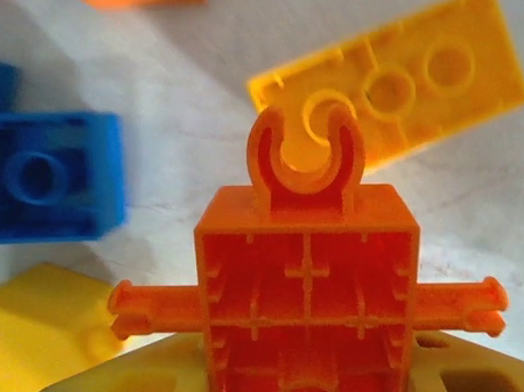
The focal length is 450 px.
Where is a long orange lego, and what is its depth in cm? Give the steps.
Location: (309, 302)
Opposite edges: (211, 387), (409, 211)
Apparent size = √((409 - 211)² + (387 - 211)²) = 265 px
Real size ≈ 4.0 cm
Distance = focal length × real size / apparent size = 450 × 4.0 / 265 = 6.8 cm
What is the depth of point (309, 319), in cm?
6.8
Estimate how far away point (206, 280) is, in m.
0.07
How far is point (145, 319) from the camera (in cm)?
7.1
